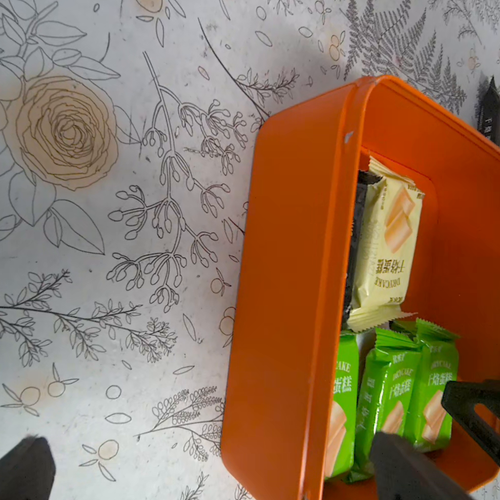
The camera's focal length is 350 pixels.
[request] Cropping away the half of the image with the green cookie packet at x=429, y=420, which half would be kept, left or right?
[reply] Left.
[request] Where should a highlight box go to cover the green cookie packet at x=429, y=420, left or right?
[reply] Right.
